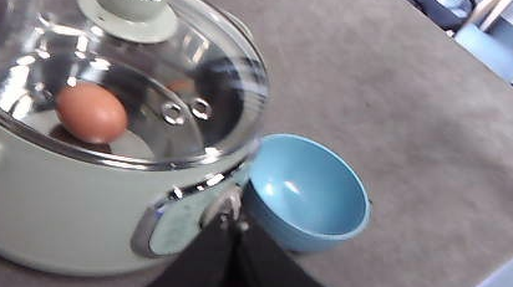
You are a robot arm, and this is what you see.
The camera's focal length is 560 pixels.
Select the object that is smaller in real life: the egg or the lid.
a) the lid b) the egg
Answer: b)
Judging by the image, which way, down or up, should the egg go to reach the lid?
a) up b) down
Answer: a)
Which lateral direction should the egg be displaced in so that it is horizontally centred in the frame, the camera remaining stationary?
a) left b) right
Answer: b)
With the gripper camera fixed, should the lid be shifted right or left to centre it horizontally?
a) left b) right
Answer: b)
